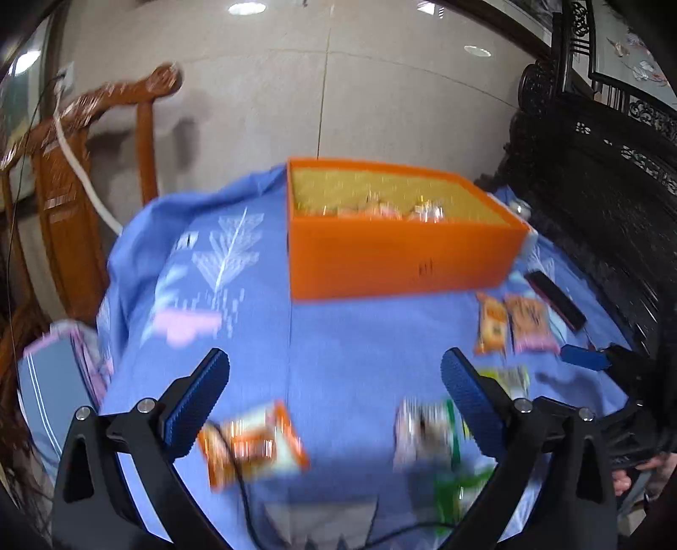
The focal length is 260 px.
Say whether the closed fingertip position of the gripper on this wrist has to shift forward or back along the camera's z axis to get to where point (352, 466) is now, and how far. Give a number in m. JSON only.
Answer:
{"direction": "forward", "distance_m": 0.043}

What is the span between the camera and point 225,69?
357 mm

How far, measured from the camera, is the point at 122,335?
0.327 metres

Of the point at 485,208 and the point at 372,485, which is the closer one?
the point at 372,485

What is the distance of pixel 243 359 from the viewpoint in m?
0.242

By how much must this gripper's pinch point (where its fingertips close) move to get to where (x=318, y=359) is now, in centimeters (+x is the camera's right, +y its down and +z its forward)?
(-1.6, 4.6, 12.3)

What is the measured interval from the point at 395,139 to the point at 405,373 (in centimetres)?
49.8

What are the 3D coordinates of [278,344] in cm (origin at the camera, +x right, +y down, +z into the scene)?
(-5.9, 6.9, 26.2)

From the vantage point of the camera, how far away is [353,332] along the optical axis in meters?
0.284

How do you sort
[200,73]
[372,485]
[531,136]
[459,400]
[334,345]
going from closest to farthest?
[459,400], [372,485], [334,345], [200,73], [531,136]

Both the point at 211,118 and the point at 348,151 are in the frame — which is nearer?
the point at 211,118

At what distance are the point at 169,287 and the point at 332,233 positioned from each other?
235 mm

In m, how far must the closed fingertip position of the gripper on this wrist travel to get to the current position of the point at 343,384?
0.123

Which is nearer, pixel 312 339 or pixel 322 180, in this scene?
pixel 312 339

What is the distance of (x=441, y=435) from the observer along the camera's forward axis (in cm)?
17.9

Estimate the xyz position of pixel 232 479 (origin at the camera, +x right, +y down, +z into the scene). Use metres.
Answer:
(-0.080, 0.157, 0.147)

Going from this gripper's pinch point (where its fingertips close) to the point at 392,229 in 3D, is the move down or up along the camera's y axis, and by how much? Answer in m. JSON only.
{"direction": "up", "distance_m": 0.085}

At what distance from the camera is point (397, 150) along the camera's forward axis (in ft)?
1.769

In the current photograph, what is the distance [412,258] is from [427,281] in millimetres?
51

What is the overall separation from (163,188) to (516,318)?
2.400ft

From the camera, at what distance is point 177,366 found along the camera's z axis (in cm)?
22.1

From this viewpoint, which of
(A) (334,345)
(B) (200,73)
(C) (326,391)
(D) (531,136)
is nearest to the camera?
(C) (326,391)

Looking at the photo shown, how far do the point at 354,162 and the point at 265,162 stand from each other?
0.704 ft

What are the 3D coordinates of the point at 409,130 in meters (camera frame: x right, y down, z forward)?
(0.171, -0.337, 0.508)

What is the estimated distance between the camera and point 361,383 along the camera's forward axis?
0.778ft

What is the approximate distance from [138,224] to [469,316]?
52.3 centimetres

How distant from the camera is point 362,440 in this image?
0.630 feet
